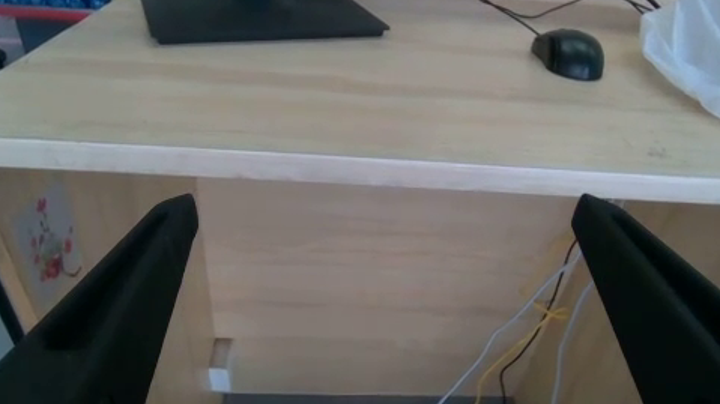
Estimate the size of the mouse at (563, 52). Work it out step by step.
Physical size ≈ 6.3 cm
Opposite edges: (532, 47), (603, 59)
Apparent size = √((603 − 532)² + (59 − 47)²) = 72 px
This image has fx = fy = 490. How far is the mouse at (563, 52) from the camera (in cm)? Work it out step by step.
Distance = focal length × physical size / apparent size = 490 × 6.3 / 72 = 42.9 cm
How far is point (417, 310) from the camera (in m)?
1.000
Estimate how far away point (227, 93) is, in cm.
35.0
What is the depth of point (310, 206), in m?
0.828
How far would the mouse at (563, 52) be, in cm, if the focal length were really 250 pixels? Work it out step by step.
Distance = focal length × physical size / apparent size = 250 × 6.3 / 72 = 21.9 cm
